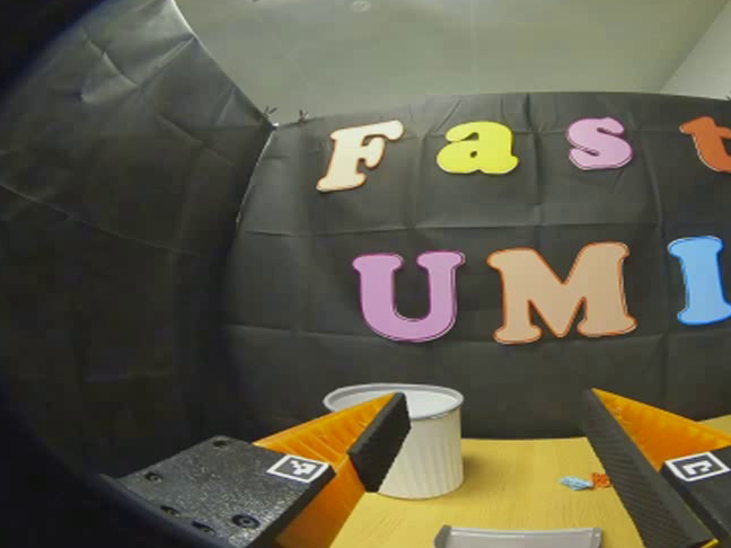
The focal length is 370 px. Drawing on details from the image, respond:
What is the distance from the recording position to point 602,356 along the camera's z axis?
21.28 inches

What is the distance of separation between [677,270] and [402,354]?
22.71 inches

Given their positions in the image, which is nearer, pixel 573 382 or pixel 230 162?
pixel 573 382

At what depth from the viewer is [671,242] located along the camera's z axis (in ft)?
1.620

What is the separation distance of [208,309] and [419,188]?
611 millimetres

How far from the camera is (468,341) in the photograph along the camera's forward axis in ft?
2.104

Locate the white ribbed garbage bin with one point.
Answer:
[413,445]

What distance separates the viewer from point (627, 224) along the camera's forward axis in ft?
1.761

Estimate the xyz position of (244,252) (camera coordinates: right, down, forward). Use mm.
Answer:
(-311, -56, 876)

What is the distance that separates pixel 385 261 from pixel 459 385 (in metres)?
0.311

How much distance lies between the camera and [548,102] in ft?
2.047

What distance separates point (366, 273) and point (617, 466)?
0.675 meters

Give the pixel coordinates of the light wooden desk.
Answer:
(509, 491)

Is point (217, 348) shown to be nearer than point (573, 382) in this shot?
No

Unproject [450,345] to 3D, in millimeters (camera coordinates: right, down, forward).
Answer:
(154, 154, 654)

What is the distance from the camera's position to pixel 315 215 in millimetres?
805

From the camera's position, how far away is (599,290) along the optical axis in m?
0.550

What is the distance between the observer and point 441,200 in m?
0.693
